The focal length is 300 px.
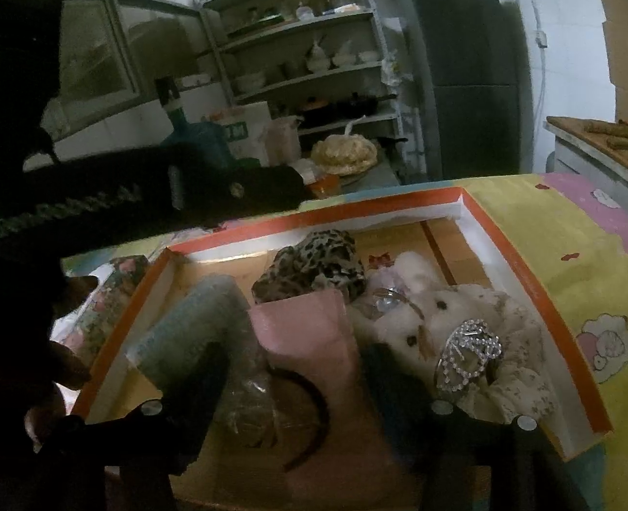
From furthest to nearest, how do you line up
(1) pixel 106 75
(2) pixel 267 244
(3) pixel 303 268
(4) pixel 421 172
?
(4) pixel 421 172 → (1) pixel 106 75 → (2) pixel 267 244 → (3) pixel 303 268

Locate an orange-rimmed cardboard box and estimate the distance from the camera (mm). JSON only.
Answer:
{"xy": [553, 328], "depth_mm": 118}

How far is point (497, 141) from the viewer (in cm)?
155.0

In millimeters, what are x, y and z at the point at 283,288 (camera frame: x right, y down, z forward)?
(-19, 21, 185)

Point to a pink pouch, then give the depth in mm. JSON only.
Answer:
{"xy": [306, 332], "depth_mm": 113}

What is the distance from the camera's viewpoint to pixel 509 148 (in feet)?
5.176

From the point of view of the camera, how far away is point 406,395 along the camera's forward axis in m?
0.080

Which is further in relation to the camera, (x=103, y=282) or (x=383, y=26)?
(x=383, y=26)

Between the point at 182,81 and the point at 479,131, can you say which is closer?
the point at 182,81

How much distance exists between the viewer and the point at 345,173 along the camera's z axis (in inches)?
45.31

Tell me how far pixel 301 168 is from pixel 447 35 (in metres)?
1.165

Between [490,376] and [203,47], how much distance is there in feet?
7.442

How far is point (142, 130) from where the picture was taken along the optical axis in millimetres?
856

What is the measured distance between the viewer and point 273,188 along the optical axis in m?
0.111

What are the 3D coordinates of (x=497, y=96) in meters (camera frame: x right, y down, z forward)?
(1.117, -0.973, 1.374)

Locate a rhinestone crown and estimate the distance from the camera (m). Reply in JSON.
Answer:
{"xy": [476, 337], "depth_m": 0.089}

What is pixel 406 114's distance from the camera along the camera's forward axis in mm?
1794

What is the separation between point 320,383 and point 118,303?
0.638 feet

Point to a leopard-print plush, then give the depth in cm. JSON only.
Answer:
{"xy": [314, 266], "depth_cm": 18.3}

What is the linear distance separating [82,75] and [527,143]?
2418 millimetres

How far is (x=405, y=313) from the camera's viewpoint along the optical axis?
0.117 m
